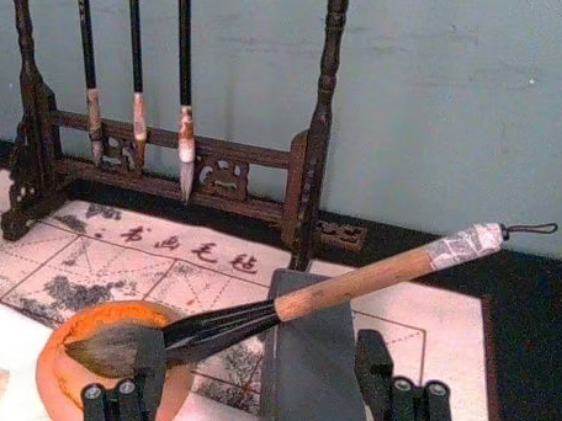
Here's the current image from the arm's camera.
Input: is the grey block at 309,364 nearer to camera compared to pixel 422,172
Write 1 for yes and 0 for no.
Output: 1
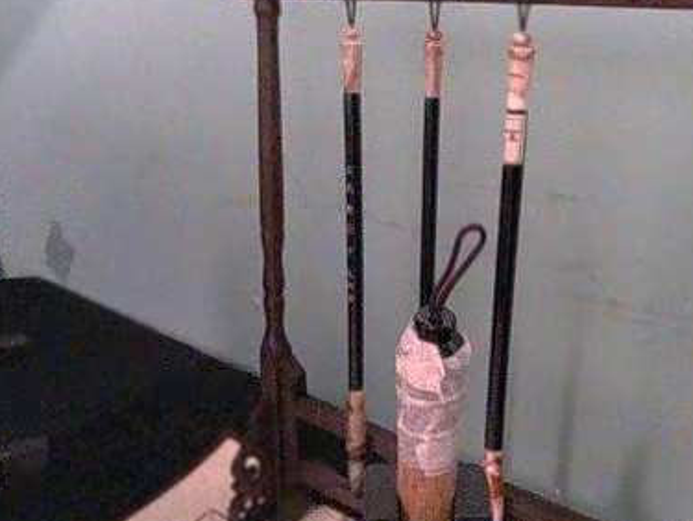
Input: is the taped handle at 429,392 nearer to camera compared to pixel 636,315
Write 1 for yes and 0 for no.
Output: 1
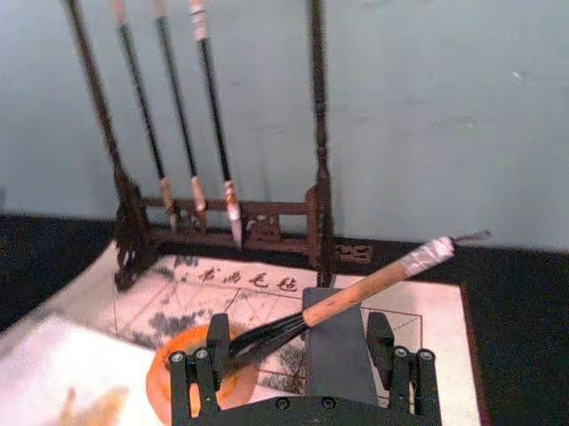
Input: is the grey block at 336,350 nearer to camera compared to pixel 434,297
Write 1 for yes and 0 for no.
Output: 1
